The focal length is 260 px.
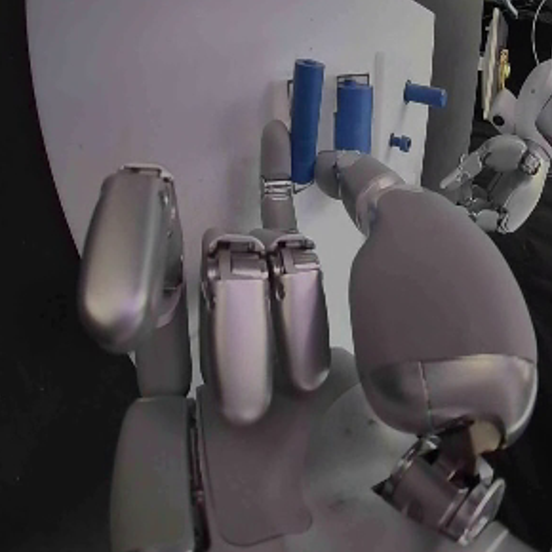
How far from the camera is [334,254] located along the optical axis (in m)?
0.230

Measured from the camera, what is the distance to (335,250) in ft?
0.754

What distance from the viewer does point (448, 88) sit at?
307mm

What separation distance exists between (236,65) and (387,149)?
0.170 metres

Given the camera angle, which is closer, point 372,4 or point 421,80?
point 372,4

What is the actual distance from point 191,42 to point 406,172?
269 mm

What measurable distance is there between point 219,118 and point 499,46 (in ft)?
5.353

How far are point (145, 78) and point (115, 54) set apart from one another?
16mm

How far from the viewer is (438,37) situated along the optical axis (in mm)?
235

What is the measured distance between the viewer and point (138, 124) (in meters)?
0.096

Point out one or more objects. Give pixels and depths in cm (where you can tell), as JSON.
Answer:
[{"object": "block", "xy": [354, 111], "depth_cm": 13.6}, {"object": "bar", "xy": [309, 99]}]

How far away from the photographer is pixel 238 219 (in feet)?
0.493

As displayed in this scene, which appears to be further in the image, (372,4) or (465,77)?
(465,77)

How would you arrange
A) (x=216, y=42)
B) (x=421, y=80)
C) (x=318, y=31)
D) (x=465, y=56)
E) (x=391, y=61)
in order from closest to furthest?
(x=216, y=42), (x=318, y=31), (x=391, y=61), (x=421, y=80), (x=465, y=56)

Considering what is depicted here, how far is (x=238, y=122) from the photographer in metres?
0.126

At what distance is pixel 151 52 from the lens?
3.37 inches

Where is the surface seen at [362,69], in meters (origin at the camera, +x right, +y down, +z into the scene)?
(0.066, -0.131, 0.165)

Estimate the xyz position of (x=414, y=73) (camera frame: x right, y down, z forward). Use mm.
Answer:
(148, -174, 210)
